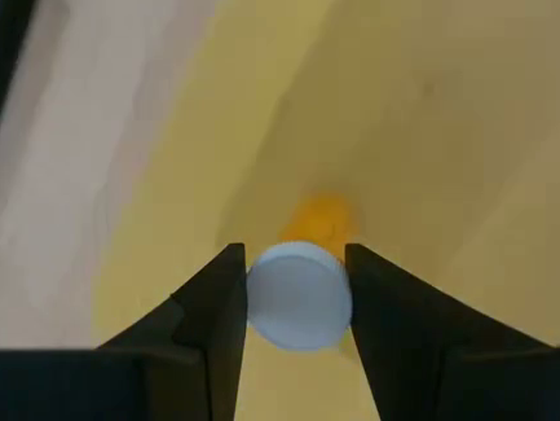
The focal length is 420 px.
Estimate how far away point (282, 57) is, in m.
0.155
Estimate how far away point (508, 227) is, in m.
0.141
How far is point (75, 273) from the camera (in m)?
0.204
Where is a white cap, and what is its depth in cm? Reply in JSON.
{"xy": [298, 277], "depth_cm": 9.6}
